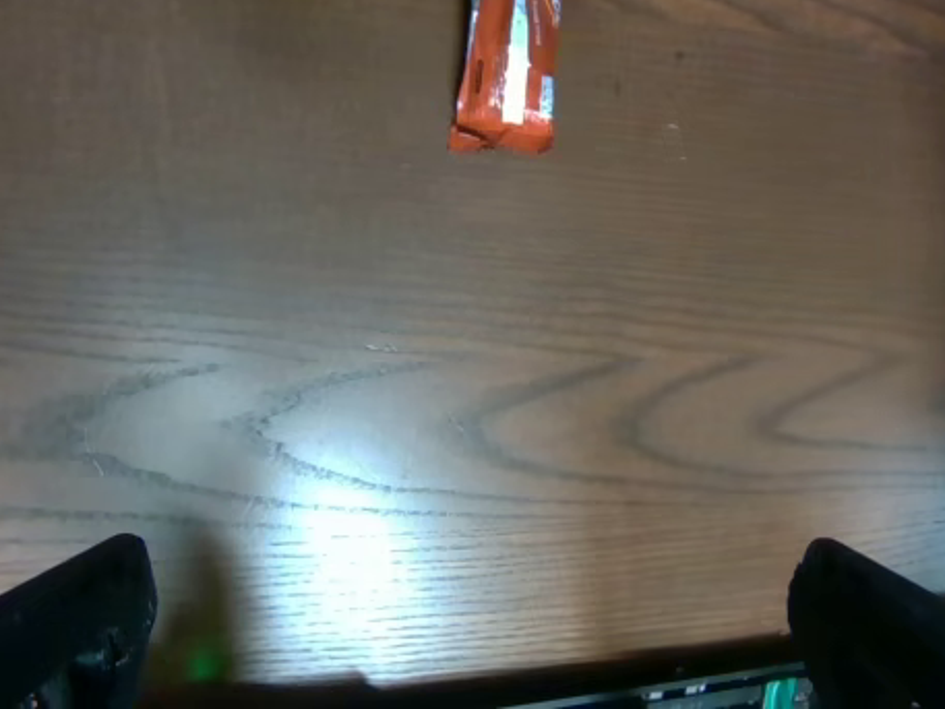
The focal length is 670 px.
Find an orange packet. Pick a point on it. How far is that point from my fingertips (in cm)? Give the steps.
Where the fingertips would meet: at (461, 576), depth ≈ 9.5 cm
Orange packet: at (507, 89), depth ≈ 30.7 cm
Ahead = object depth - fingertip depth = 30.7 - 9.5 = 21.2 cm
Right of the fingertips ≈ 1.9 cm
Down from the fingertips ≈ -14.8 cm
Straight-line distance = sqrt(ahead^2 + right^2 + down^2) = sqrt(21.2^2 + 1.9^2 + (-14.8)^2) = 25.9 cm
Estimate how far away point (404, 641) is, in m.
0.393
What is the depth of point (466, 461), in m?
0.376
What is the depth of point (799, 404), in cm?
42.1
